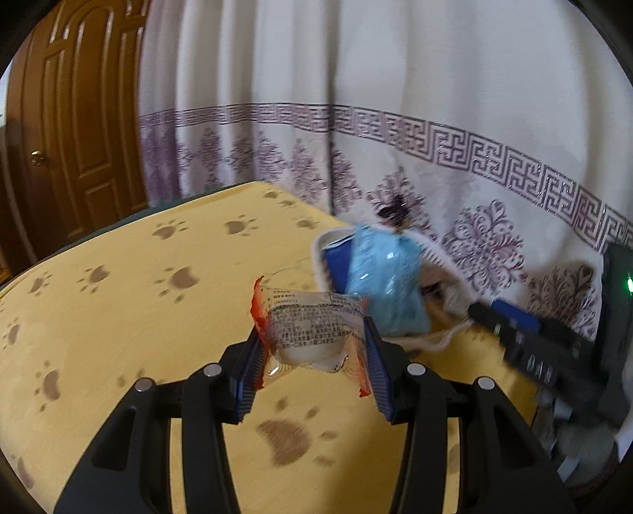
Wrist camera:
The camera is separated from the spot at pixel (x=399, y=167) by 0.305 meters.
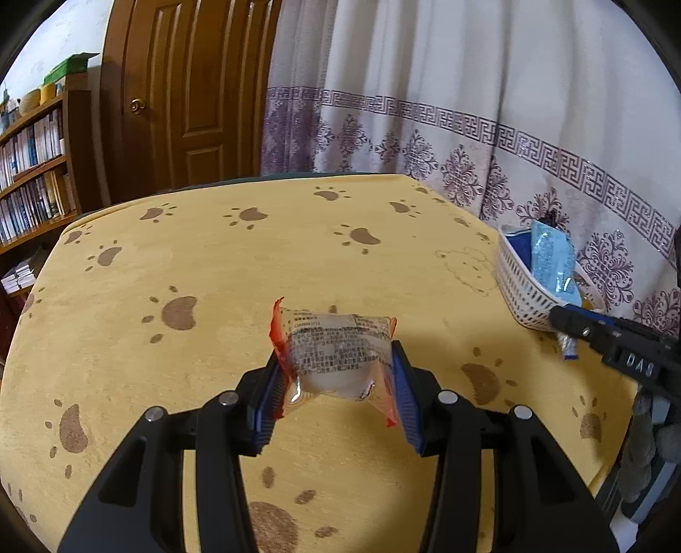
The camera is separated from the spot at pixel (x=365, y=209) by 0.426 meters.
